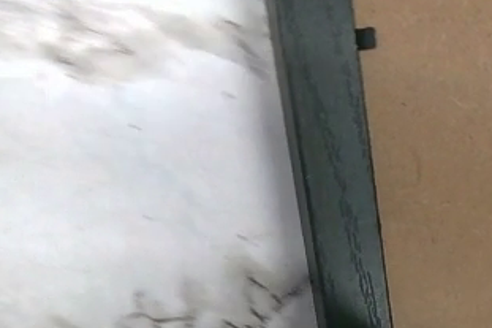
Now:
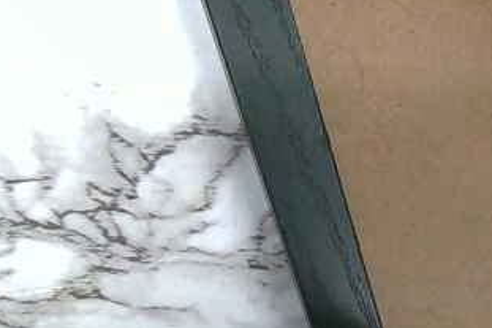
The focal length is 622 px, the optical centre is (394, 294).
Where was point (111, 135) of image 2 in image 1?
[249, 280]
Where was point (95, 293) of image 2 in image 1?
out of view
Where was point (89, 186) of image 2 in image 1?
[226, 323]
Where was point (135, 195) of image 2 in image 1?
out of view
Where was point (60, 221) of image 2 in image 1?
out of view
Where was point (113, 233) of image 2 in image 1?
out of view
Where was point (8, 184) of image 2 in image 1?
[156, 323]
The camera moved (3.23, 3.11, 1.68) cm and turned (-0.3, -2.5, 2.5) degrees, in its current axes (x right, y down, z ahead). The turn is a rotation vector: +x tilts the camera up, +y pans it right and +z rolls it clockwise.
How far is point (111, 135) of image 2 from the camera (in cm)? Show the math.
In image 1: (249, 280)
Lens distortion: small
With the camera's turn undone = (249, 280) rotated by (0.3, 2.5, -2.5) degrees = (277, 283)
Shift in x = 277 - 111 = 166 px
Pixels from centre = 277 - 394 = -117 px
Depth = (focal length · move right - pixels from centre · move ahead) / shift = (622 · 3.23 - (-117) · 1.68) / 166 = (2009.06 - (-196.56)) / 166 = 2205.62 / 166 = 13.3 cm
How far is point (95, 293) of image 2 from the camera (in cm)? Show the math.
In image 1: out of view, so can't triangulate
Depth by eye ≈ 13.8 cm
